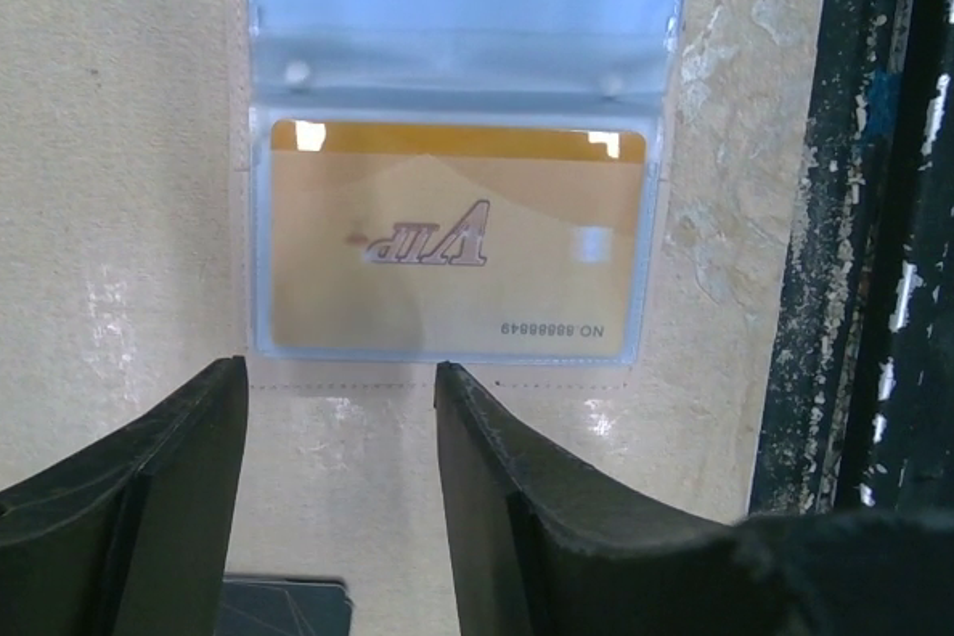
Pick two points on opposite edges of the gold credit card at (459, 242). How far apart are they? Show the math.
Physical size ≈ 8.7 cm
Opposite edges: (270, 236), (634, 248)
Size in the image = √((634 − 270)² + (248 − 236)²) = 364 px
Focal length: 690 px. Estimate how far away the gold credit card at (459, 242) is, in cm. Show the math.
Distance from the camera = focal length × physical size ÷ size in the image = 690 × 8.7 ÷ 364 = 16.5 cm
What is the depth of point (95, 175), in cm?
16.8
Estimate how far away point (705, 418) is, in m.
0.186
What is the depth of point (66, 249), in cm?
17.3
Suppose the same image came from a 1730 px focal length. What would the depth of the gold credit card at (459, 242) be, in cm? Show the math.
Distance from the camera = focal length × physical size ÷ size in the image = 1730 × 8.7 ÷ 364 = 41.3 cm
